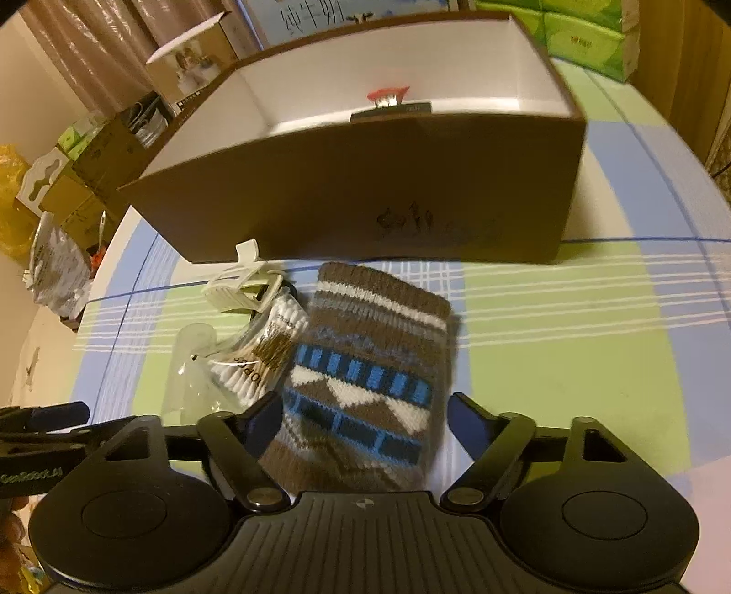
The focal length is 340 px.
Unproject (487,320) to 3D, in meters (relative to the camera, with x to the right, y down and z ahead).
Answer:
(0.080, 0.003, 0.213)

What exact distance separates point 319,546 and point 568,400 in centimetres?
18.1

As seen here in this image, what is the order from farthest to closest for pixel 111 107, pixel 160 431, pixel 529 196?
pixel 111 107, pixel 529 196, pixel 160 431

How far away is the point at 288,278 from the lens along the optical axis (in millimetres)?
277

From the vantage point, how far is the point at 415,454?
158 mm

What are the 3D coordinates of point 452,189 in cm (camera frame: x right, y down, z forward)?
(4.9, -7.1, 17.8)

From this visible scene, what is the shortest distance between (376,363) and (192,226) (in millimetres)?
202

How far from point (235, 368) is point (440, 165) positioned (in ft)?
0.57

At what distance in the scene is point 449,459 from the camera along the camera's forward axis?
0.18 meters

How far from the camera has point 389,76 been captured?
0.32 m

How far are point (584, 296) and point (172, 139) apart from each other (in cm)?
38.8

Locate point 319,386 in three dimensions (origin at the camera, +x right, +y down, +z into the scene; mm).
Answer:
(-25, 38, 180)

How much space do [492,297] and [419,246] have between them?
0.06m

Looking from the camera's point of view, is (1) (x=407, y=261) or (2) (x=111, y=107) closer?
(1) (x=407, y=261)

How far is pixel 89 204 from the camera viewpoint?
80.1cm

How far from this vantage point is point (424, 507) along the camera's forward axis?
0.179ft

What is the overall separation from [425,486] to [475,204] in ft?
0.54

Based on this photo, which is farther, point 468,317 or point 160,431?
point 468,317

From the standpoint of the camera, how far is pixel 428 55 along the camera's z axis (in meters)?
0.29

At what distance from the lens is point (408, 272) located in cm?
24.8

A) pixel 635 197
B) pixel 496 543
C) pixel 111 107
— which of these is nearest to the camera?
pixel 496 543

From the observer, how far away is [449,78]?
31.1 cm

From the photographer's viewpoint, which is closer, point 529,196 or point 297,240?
point 529,196
